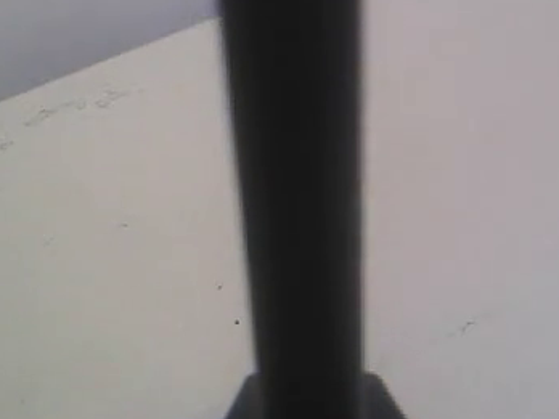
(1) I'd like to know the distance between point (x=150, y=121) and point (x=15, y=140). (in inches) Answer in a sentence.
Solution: The distance of point (x=150, y=121) from point (x=15, y=140) is about 3.9 inches.
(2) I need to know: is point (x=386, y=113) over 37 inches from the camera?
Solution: No
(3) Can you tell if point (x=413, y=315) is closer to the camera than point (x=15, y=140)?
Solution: Yes
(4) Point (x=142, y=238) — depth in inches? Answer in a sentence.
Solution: From the lens, point (x=142, y=238) is about 16.8 inches away.
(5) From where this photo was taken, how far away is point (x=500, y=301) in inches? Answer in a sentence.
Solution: The image puts point (x=500, y=301) at a depth of 13.1 inches.
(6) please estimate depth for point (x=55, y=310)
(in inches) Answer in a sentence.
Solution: Point (x=55, y=310) is at a depth of 16.7 inches.
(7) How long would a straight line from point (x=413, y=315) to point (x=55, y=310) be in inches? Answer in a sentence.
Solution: Taking depth into account, point (x=413, y=315) and point (x=55, y=310) are 7.7 inches apart.
